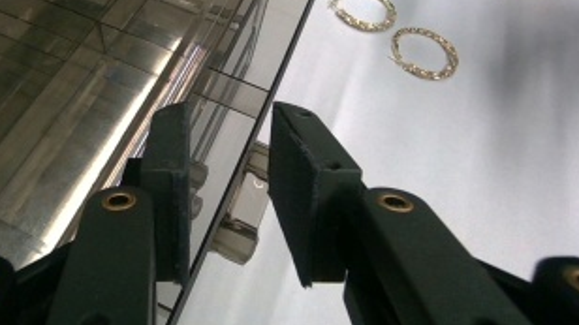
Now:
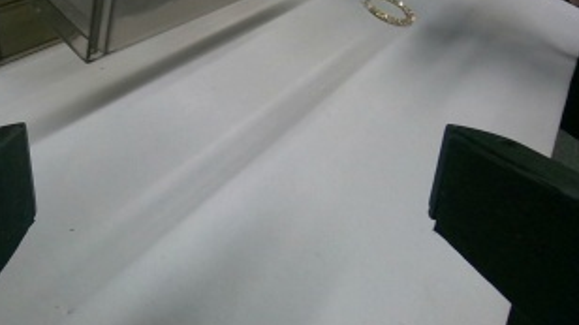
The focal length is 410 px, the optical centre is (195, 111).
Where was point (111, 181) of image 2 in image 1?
out of view
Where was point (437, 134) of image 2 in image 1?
hidden
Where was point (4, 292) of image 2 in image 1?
out of view
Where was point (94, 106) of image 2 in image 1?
out of view
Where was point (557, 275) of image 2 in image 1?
on the gripper
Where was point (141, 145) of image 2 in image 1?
out of view
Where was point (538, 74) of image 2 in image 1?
out of view
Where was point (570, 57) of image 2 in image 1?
out of view
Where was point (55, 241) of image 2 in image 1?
out of view
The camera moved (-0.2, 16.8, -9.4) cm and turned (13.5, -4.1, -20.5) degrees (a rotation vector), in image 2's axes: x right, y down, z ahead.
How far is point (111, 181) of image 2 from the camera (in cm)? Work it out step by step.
Same point in image 1: out of view, so can't triangulate
Depth by eye ≈ 18.0 cm
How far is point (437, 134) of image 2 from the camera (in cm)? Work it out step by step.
Same point in image 1: hidden, so can't triangulate
Depth by eye ≈ 25.4 cm
